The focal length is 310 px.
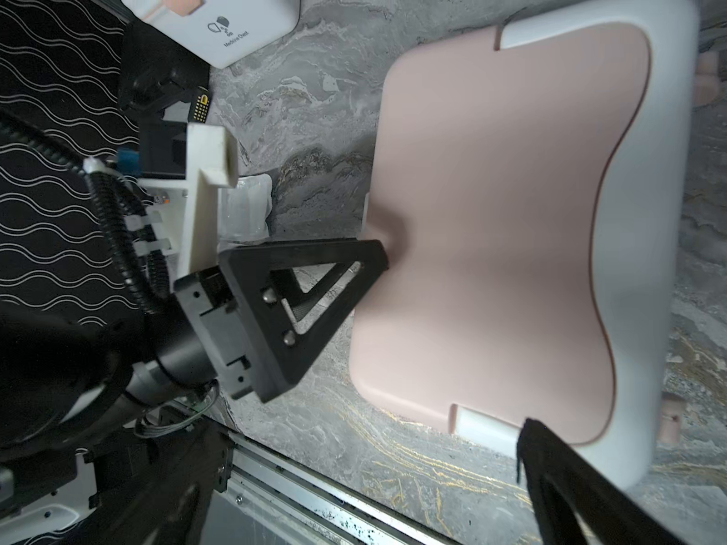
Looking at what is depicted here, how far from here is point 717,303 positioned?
21.3 cm

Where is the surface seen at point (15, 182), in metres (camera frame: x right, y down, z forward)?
(-0.608, -0.148, 0.553)

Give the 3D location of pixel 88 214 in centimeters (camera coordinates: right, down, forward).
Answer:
(-55.5, -11.0, 63.6)

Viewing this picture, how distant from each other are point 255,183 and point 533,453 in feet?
1.564

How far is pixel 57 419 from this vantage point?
0.538 feet

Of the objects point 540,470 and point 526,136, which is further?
point 526,136

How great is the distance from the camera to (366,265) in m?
0.180

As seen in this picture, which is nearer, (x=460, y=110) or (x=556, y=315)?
(x=556, y=315)

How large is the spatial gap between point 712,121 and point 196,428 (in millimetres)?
703

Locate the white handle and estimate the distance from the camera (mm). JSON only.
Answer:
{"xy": [634, 235], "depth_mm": 141}

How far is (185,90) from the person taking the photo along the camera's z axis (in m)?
0.569

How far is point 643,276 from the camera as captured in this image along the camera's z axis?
5.52 inches

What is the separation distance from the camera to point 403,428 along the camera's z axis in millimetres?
333

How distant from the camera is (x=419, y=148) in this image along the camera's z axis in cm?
20.1

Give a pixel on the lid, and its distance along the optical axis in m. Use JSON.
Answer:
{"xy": [493, 235], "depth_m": 0.175}

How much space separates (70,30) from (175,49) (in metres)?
0.241

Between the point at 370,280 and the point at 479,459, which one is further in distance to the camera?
the point at 479,459

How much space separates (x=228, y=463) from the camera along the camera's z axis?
0.469m

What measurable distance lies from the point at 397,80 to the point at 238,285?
17.0cm
